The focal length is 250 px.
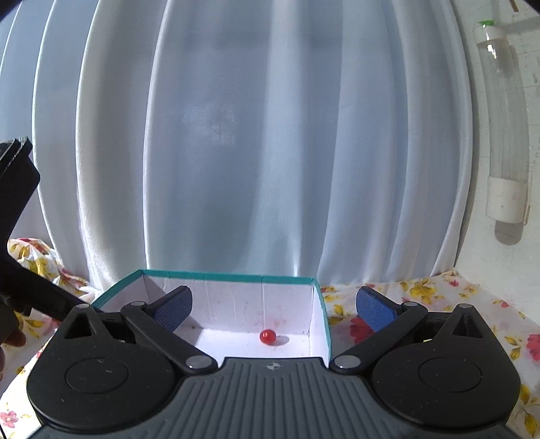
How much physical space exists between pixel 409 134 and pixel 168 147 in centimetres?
45.2

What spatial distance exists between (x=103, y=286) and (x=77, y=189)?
22.4 cm

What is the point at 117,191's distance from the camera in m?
0.412

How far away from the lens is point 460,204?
0.470 m

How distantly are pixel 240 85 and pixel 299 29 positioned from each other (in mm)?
159

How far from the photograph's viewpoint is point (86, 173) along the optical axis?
0.377 meters

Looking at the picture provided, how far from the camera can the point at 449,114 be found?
16.63 inches

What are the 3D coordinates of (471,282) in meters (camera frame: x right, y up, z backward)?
(0.496, -0.137, -0.474)

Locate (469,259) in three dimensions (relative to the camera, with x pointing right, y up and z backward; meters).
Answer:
(0.495, -0.080, -0.490)

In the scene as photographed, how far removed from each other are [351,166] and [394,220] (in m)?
0.149

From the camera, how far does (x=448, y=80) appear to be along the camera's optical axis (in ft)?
1.297

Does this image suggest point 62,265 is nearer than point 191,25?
No

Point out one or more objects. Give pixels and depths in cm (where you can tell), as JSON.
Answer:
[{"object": "red fruit", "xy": [267, 336], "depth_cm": 35.7}, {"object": "clear bottle", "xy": [503, 135]}, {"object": "box", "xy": [318, 298]}]

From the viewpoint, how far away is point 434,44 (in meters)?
0.363

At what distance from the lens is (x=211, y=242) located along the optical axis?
47.0 centimetres

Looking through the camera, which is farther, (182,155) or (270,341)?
(182,155)

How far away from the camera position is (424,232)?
19.81 inches
